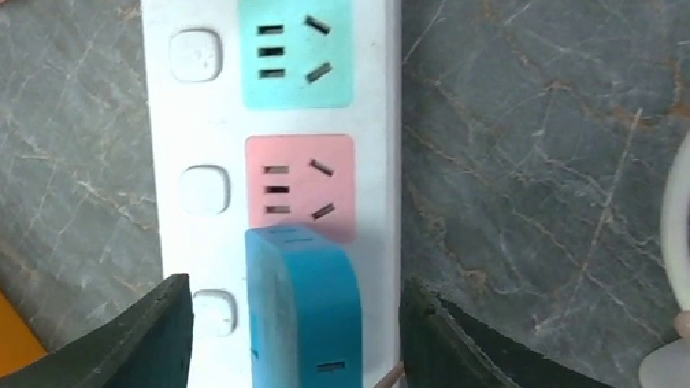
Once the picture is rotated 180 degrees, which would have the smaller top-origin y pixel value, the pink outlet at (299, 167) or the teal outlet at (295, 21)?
The pink outlet

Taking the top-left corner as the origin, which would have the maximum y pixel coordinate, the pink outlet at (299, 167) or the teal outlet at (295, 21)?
The pink outlet

